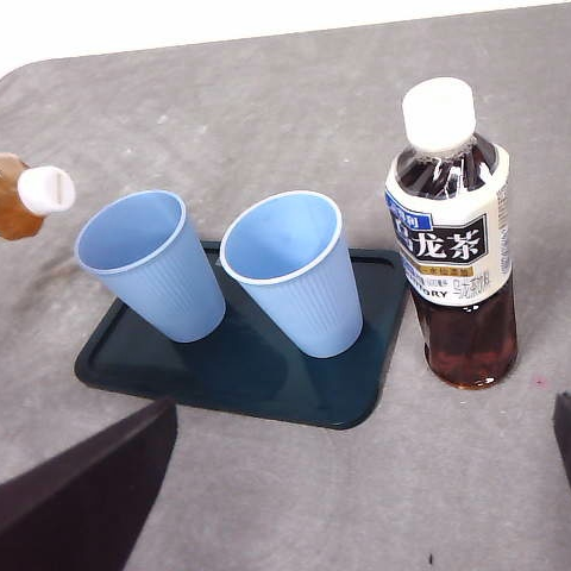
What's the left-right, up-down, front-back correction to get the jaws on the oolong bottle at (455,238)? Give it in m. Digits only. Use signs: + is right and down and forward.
+0.042, +0.000, +0.140
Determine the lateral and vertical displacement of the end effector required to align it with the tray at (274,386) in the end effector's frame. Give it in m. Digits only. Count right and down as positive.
-0.068, +0.144
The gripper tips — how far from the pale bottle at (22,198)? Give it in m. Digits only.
0.367
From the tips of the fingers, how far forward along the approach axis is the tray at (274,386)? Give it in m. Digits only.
0.242
